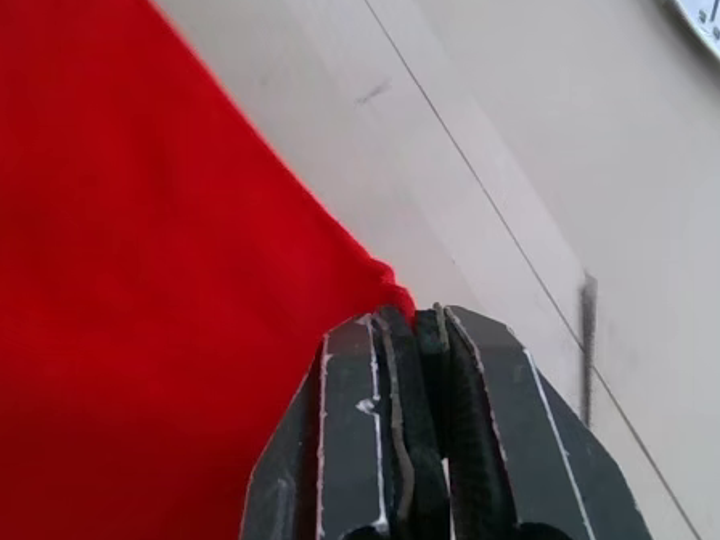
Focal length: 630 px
### distance camera the surface at (439, 330)
1. 9 centimeters
2. 2 centimeters
3. 5 centimeters
4. 17 centimeters
1. 9 centimeters

### The surface at (275, 113) is it farther from camera than the surface at (463, 344)?
1. No
2. Yes
2. Yes

### Which is further into the scene, the surface at (703, 24) or the surface at (473, 293)?
1. the surface at (703, 24)
2. the surface at (473, 293)
1. the surface at (703, 24)

### The surface at (441, 216) is how far from the camera?
1. 19 centimeters
2. 28 centimeters
3. 13 centimeters
1. 19 centimeters

### How far does the surface at (315, 66) lie from the point of view of this shot?
1. 62 centimeters
2. 34 centimeters
3. 18 centimeters
3. 18 centimeters

### Determine the distance from the surface at (441, 216) to the surface at (439, 330).
1. 85 centimeters
2. 21 centimeters
3. 11 centimeters
4. 43 centimeters
3. 11 centimeters

